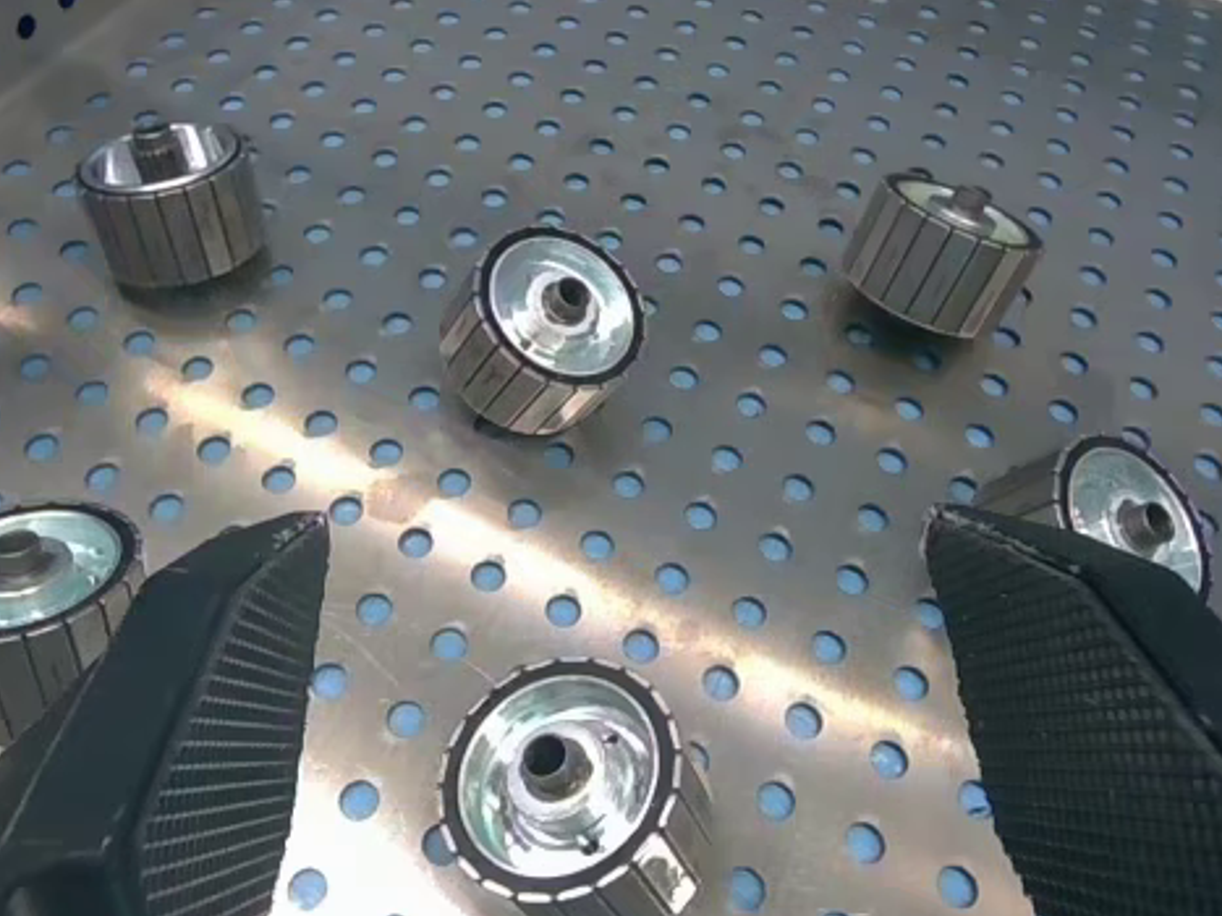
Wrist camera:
is the small shiny silver-grey metal roller near (x=932, y=255) thinner than 5 cm across
a. Yes b. No
a.

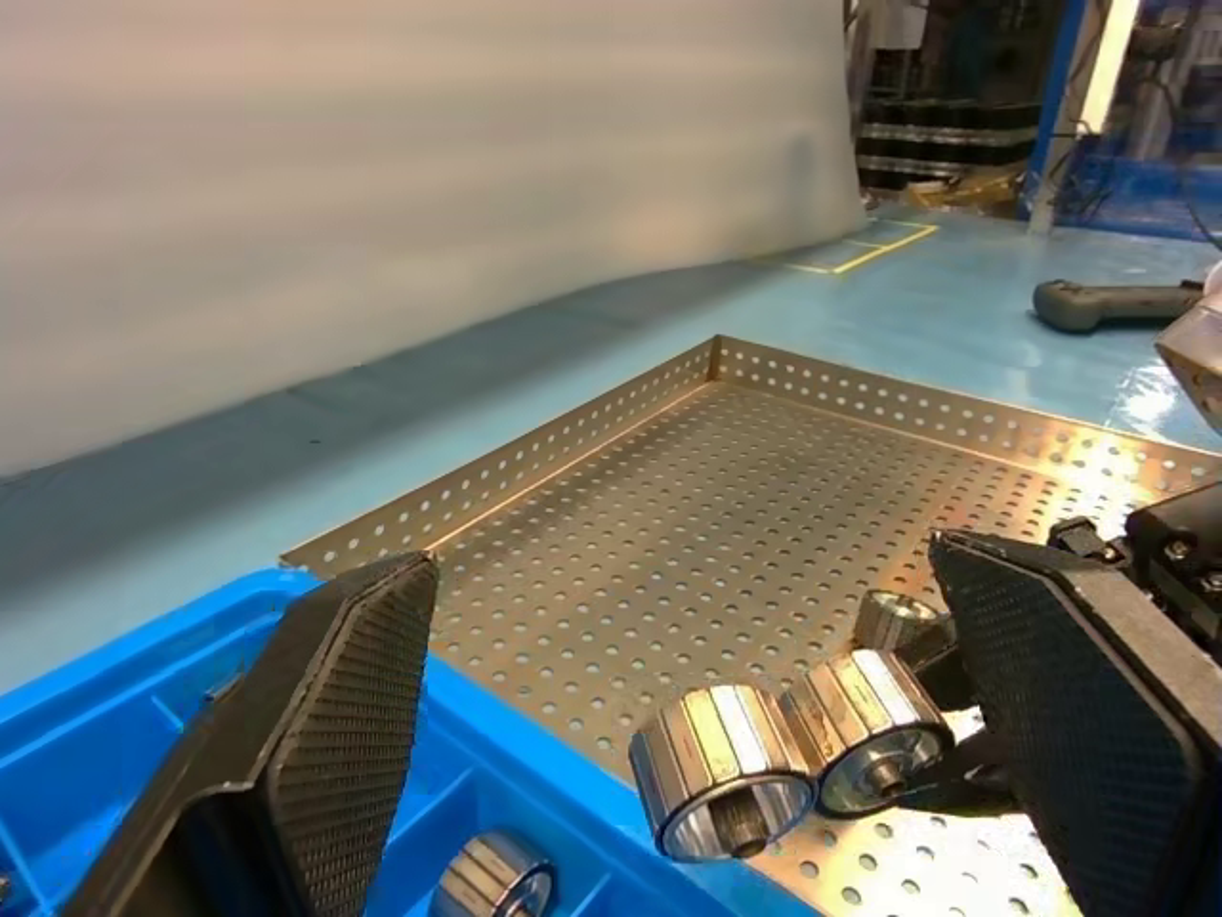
is the metal roller near (x=718, y=768) thinner than 1.8 cm across
a. No b. Yes
a.

